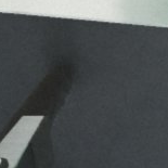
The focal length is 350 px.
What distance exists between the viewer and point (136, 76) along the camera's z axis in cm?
105.2

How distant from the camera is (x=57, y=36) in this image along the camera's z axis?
3.442 ft

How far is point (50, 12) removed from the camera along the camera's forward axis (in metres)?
0.24

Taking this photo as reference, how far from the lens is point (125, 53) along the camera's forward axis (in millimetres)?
1032

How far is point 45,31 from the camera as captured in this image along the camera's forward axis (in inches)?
41.37

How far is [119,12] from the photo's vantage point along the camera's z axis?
0.751 ft

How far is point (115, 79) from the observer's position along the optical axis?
1.07 m

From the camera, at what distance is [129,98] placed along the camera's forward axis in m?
1.08
